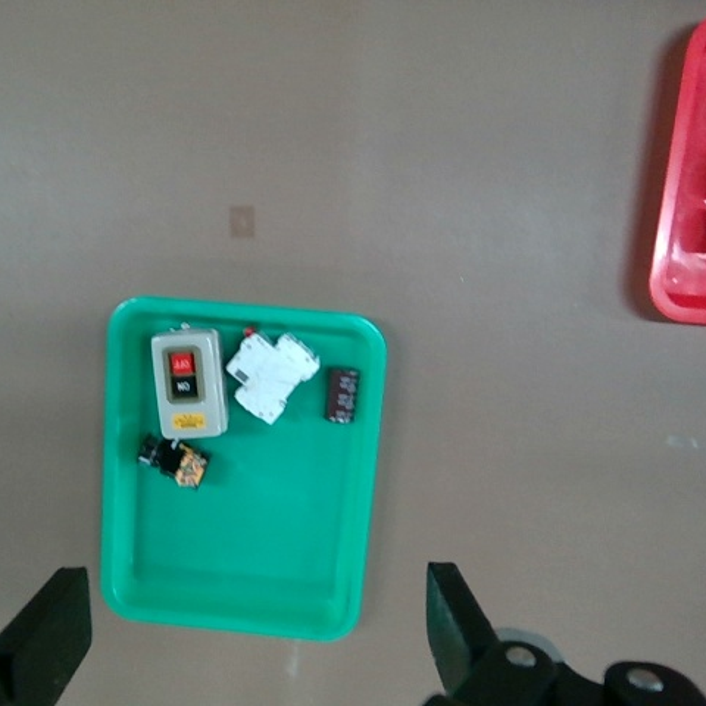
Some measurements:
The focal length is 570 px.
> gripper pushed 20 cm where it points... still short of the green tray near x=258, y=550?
yep
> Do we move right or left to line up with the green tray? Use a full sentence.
The green tray is positioned to the gripper's left.
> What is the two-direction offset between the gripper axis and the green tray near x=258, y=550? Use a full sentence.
The gripper should go 3.1 cm left and 17.4 cm down.
